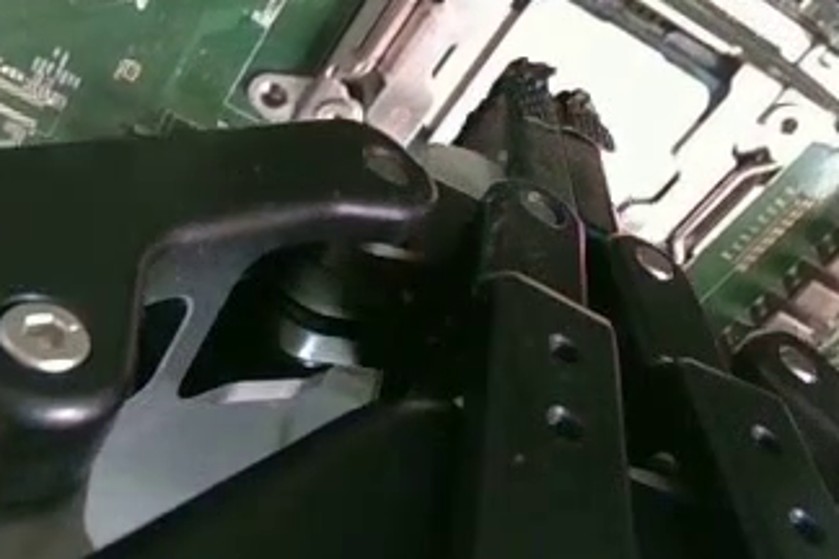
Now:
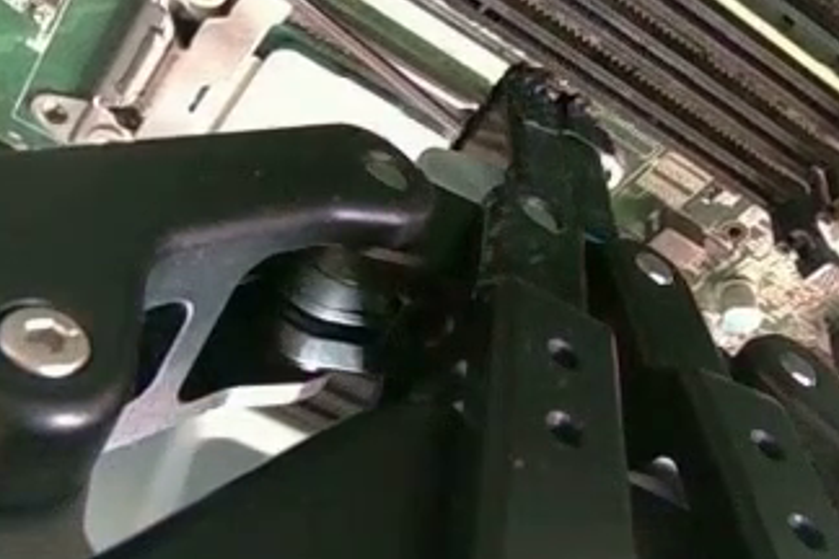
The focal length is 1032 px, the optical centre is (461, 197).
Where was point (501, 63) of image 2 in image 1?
[760, 3]
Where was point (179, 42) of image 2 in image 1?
out of view
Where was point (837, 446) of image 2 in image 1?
on the gripper
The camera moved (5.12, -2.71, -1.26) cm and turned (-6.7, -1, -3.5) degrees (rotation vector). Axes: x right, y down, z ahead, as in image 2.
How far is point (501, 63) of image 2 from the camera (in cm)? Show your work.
Same point in image 1: (760, 3)
Lens distortion: small
Without the rotation = (760, 3) rotated by (6.7, 1, 3.5) degrees = (804, -107)
Shift in x = 804 - 501 = 303 px
Pixels from centre = 804 - 461 = 343 px
Depth = (focal length · move right - pixels from centre · move ahead) / shift = (1032 · 5.12 - 343 · (-1.26)) / 303 = (5283.84 - (-432.18)) / 303 = 5716.02 / 303 = 18.9 cm
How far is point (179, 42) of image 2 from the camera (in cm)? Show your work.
Same point in image 1: out of view, so can't triangulate
Estimated depth ≈ 18.5 cm
